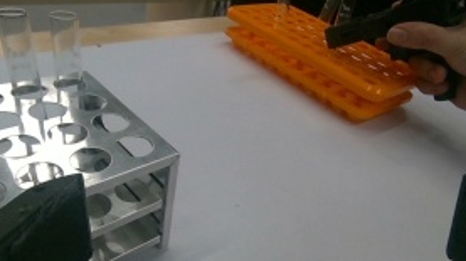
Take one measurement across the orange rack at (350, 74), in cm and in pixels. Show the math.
Real span ~ 24.7 cm
Opposite edges: (229, 12), (402, 103)
Apparent span = sqrt((402 - 229)**2 + (103 - 12)**2) = 195 px
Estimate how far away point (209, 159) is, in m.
0.31
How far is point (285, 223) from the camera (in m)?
0.27
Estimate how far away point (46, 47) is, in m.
0.44
